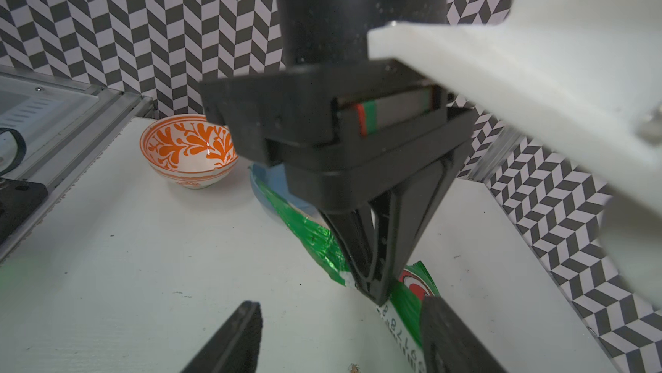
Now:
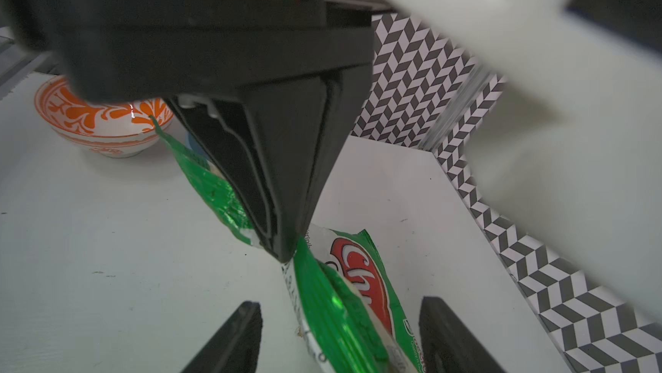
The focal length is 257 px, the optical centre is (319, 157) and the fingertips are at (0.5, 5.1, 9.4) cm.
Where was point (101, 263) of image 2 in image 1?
[179, 284]
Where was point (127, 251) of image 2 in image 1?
[200, 274]
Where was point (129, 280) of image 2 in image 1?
[202, 302]
